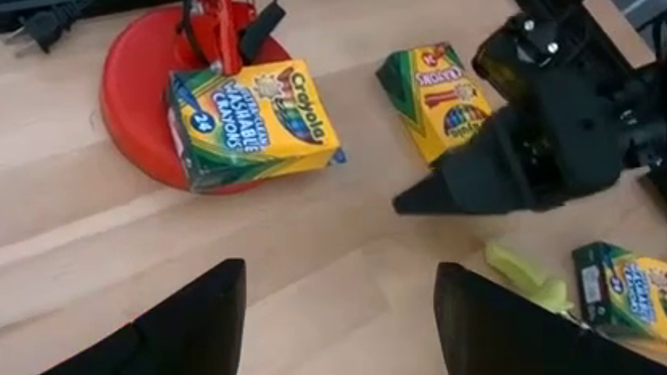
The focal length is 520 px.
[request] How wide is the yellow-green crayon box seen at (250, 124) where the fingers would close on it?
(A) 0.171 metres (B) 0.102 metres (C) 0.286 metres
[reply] B
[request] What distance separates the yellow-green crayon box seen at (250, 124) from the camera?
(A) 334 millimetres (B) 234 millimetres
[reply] A
